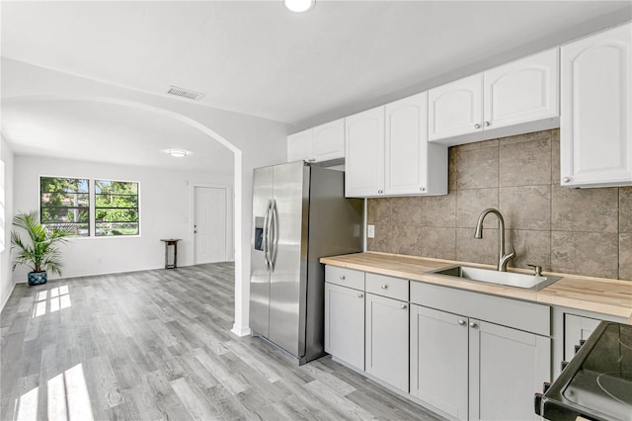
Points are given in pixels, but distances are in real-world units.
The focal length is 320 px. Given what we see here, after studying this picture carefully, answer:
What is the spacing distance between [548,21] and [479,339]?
1893 millimetres

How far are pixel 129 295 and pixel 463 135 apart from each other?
5.38 m

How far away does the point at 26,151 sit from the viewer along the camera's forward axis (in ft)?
18.7

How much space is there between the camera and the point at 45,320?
3.97 meters

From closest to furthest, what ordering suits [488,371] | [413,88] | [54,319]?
[488,371] → [413,88] → [54,319]

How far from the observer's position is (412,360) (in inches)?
86.0

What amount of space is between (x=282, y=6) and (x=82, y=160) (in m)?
6.78

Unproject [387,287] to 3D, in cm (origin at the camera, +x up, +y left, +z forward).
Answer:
(-57, -53, 235)

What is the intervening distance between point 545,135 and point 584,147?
47 cm

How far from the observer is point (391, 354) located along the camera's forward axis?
2.32m

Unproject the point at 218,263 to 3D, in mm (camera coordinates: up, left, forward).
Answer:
(-1410, 2595, 8438)

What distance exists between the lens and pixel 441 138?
2338mm

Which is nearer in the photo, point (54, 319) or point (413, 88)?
point (413, 88)

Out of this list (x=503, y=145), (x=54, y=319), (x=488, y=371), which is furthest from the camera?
(x=54, y=319)

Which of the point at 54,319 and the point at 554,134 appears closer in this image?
the point at 554,134

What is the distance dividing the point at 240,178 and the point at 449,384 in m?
2.69

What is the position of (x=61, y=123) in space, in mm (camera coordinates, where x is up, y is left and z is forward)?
(1085, 3156, 3926)

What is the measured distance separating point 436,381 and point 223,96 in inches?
115

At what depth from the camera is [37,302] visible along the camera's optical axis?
15.6 feet

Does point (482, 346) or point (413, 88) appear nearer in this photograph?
point (482, 346)

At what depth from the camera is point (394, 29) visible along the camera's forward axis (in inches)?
75.2

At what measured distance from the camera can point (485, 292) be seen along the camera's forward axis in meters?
1.81

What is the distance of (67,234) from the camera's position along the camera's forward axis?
21.6 ft
